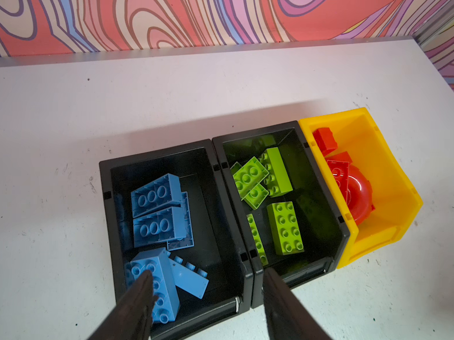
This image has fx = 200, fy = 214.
<question>To keep clear of the on-edge blue brick at [159, 194], should the operator jog the gripper to the right or left, as seen in the camera image?</question>
<answer>right</answer>
<question>Would the horizontal pixel coordinate of the centre be smaller than that of the yellow container at [397, 201]?</question>
<answer>yes</answer>
